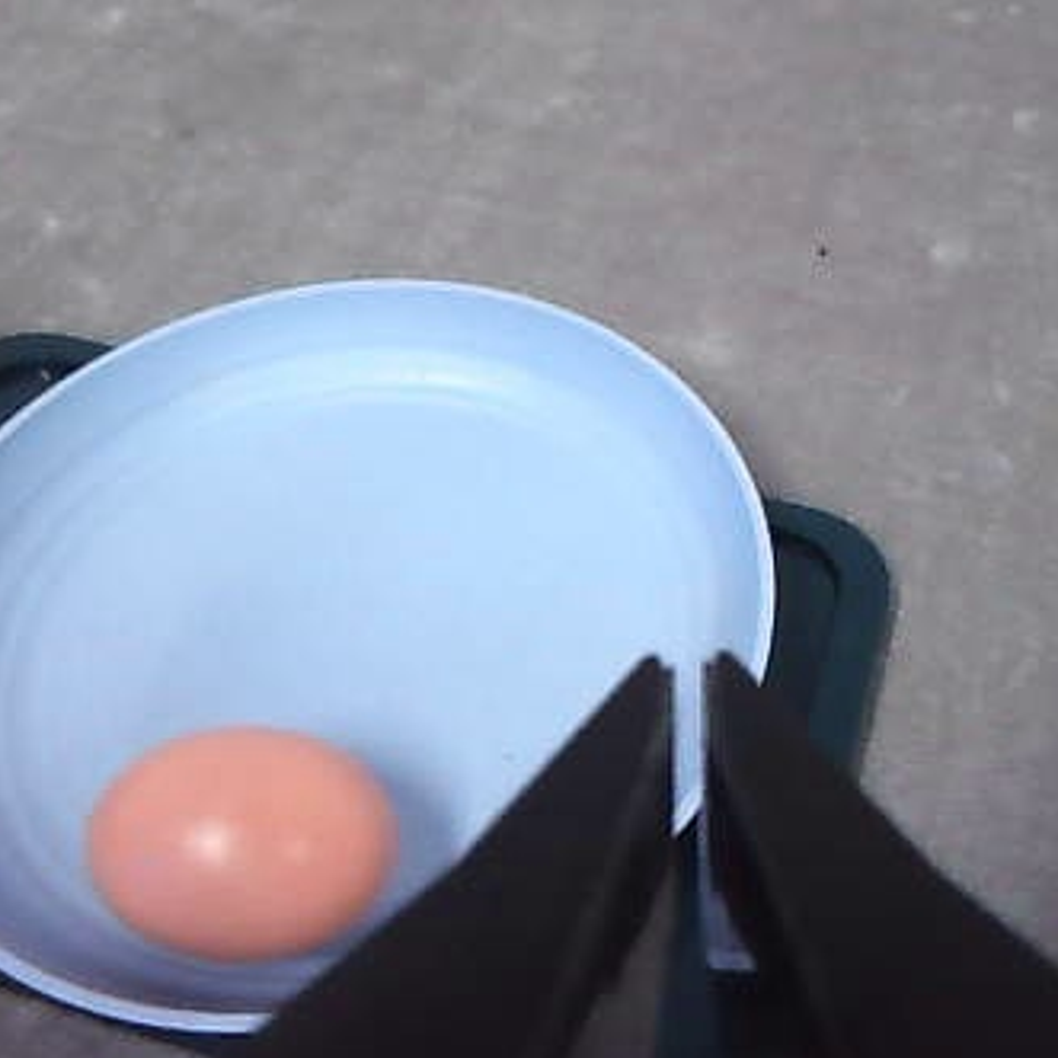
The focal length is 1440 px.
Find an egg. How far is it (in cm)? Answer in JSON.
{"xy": [247, 842], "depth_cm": 27.5}
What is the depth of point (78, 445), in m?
0.367
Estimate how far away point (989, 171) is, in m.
0.505
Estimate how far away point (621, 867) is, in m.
0.086
